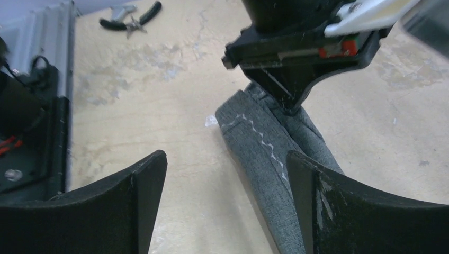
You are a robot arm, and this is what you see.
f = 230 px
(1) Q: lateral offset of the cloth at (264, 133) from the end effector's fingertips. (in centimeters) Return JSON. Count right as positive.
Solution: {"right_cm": 4}
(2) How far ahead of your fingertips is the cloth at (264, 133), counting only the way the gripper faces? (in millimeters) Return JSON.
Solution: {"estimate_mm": 61}
